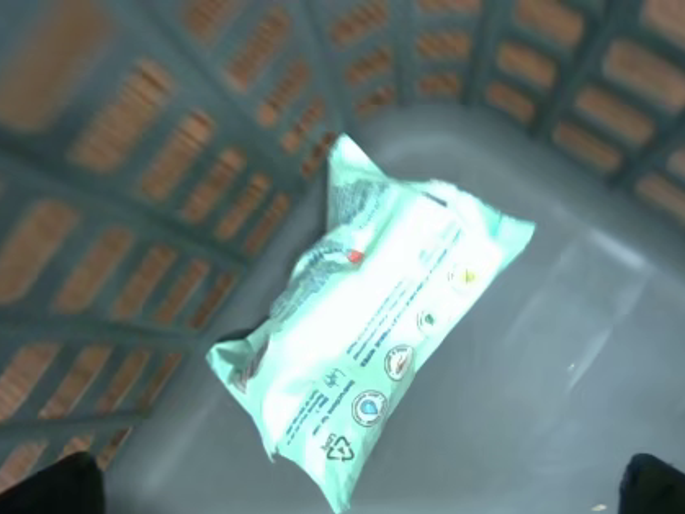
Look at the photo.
To be in line with the green packet at (414, 247), the fingertips should slide 2 cm to the right.
Moving straight along its axis, the tool tip reaches the level of the green packet at (414, 247) after 11 cm.
